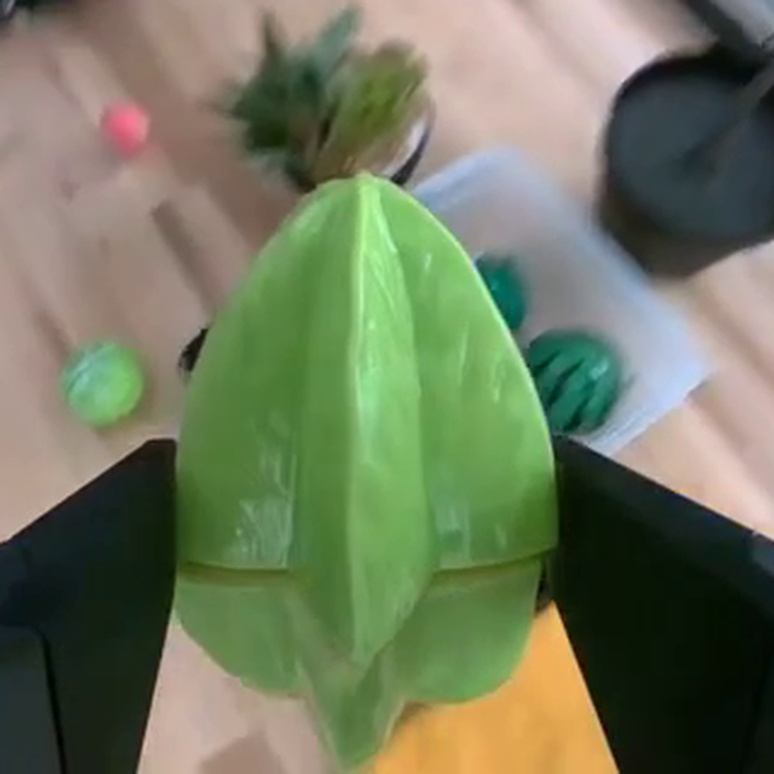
To fit around the light green leafy toy vegetable located at [366, 499], the fingers should spread 5.2 cm.
Of the pink ball and the light green leafy toy vegetable located at [366, 499], the camera is farther from the pink ball.
